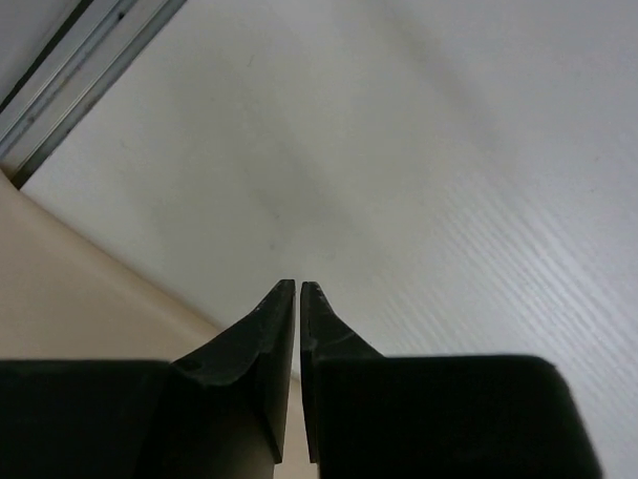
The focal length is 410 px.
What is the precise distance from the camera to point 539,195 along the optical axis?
0.164 meters

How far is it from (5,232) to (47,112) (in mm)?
80

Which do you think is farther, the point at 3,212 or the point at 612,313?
the point at 3,212

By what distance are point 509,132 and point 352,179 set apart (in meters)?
0.065

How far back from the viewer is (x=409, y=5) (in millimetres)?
162

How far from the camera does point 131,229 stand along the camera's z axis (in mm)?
197

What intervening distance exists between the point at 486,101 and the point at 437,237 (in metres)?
0.058

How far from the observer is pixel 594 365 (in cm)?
17.0

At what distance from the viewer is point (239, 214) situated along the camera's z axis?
0.613 ft

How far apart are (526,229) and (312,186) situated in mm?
91

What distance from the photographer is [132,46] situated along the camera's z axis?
20.3 cm

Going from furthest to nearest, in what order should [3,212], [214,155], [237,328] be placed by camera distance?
[3,212], [214,155], [237,328]

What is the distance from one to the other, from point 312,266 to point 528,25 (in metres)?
0.128

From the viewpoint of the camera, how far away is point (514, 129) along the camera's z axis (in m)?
0.162

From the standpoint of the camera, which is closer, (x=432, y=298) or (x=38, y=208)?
(x=432, y=298)

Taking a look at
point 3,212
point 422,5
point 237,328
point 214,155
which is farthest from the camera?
point 3,212

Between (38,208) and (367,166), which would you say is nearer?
(367,166)

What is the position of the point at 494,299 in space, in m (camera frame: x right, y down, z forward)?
(0.075, 0.026, 0.174)

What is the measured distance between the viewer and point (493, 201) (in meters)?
0.168

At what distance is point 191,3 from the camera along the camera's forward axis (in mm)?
177

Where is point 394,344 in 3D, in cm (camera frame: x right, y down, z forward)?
(3.4, 4.7, 18.4)

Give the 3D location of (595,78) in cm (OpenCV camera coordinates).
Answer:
(10.5, -6.1, 15.4)

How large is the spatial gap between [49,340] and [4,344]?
2.9cm
